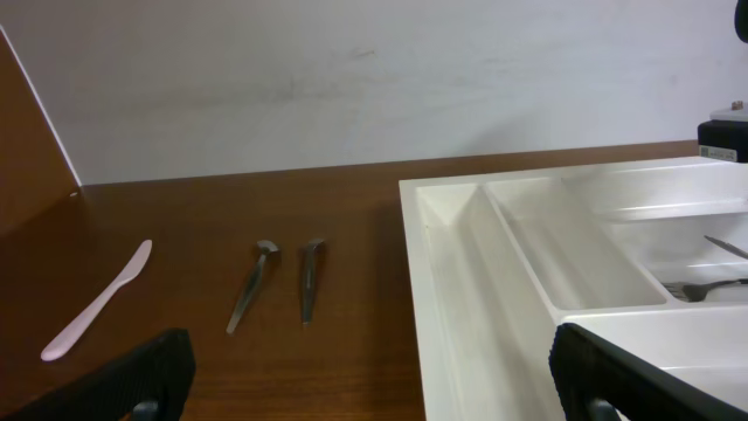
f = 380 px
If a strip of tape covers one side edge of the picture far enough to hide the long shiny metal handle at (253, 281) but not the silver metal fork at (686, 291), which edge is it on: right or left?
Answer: left
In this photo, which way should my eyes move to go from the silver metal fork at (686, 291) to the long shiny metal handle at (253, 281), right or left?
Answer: left
